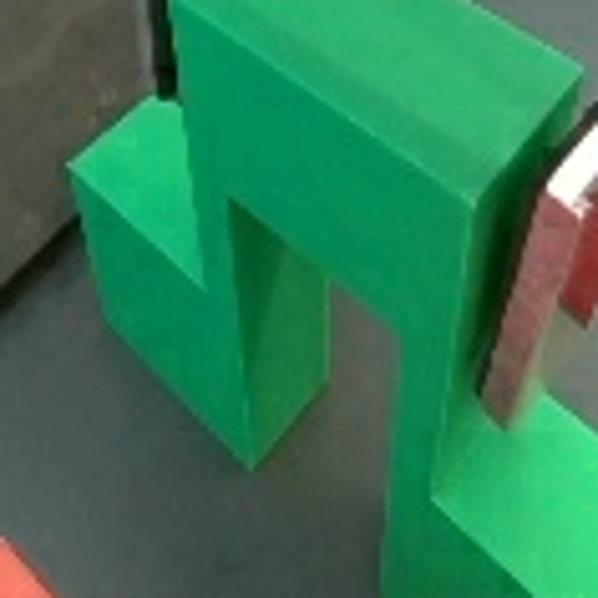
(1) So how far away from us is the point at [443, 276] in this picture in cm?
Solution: 11.6
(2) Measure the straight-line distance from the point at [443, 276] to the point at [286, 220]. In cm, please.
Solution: 3.4
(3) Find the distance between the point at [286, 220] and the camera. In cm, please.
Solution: 13.9
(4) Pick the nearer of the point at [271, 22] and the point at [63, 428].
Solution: point at [271, 22]
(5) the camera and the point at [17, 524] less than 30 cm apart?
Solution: Yes.
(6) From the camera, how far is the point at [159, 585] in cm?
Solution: 18.7
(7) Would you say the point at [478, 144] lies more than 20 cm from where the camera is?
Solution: No.
